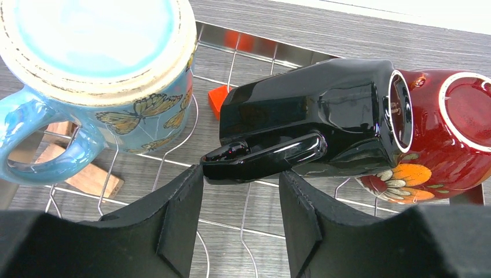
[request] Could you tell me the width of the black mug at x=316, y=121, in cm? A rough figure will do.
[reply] 7 cm.
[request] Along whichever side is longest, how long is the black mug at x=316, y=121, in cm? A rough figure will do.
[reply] 12 cm.
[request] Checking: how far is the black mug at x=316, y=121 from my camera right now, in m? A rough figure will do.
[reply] 0.13 m.
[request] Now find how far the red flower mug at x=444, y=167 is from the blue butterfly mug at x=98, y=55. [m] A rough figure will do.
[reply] 0.21 m.
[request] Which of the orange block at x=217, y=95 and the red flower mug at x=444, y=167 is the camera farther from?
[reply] The orange block.
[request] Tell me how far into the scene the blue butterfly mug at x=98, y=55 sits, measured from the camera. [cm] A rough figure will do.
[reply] 10 cm.
